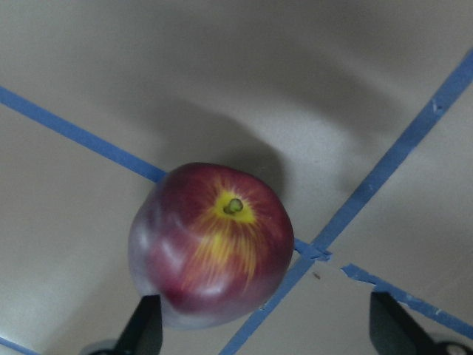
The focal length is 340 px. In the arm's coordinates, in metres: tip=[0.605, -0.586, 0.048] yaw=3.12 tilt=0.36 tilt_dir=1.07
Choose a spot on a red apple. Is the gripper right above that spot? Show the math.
Red apple: pixel (212, 236)
Spot straight below the gripper: (272, 236)
Offset right in the picture ≈ -0.018 m
Offset up in the picture ≈ 0.045 m
Picture right, in the arm's axes = (cos(yaw), sin(yaw)) = (cos(3.12), sin(3.12)) = (-1.000, 0.022)
Picture up, in the arm's axes = (-sin(yaw), cos(yaw)) = (-0.022, -1.000)
Move = offset right · picture right + offset up · picture up = -0.018 · (-1.000, 0.022) + 0.045 · (-0.022, -1.000) = (0.017, -0.045) m
Goal = tip + move = (0.605, -0.586) + (0.017, -0.045) = (0.622, -0.631) m
Length of the move = √(0.017² + (-0.045)²) = 0.048 m
Lined up (within 0.02 m)? 0.048 ≥ 0.02, so no
